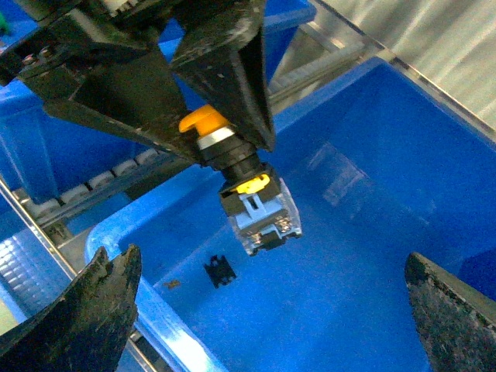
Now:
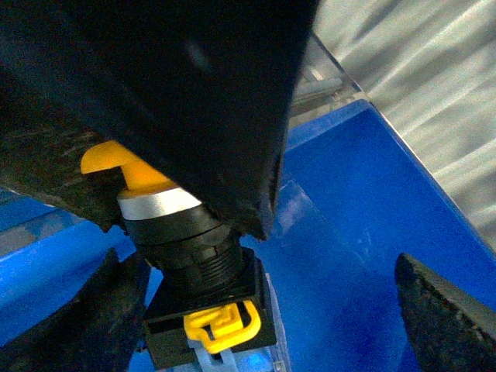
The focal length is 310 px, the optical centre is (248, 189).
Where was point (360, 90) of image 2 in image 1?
[384, 48]
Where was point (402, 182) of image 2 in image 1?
[426, 126]
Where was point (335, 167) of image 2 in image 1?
[362, 125]
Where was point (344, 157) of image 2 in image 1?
[369, 115]
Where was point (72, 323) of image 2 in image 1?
on the gripper
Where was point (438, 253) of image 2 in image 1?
[475, 184]
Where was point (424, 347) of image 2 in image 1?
on the gripper
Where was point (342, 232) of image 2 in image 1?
[381, 184]
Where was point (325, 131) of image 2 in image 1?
[339, 96]
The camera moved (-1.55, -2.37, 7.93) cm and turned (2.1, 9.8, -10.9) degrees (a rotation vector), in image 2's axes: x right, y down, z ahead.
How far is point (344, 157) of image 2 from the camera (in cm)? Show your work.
Same point in image 1: (369, 115)
Lens distortion: small
Corrected for the turn = (369, 115) rotated by (-2.1, -9.8, 10.9) degrees = (321, 148)
Shift in x = 321 − 344 = -23 px
Pixels from centre = 321 − 248 = 73 px
Depth = (focal length × move right − pixels from centre × move ahead) ÷ shift = (310 × (-1.55) − 73 × 7.93) ÷ (-23) = (-480.5 − 578.89) ÷ (-23) = -1059.39 ÷ (-23) = 46.1 cm
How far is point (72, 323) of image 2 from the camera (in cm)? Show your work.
Same point in image 1: it moves with the camera, so can't triangulate
Depth by eye ≈ 6.8 cm
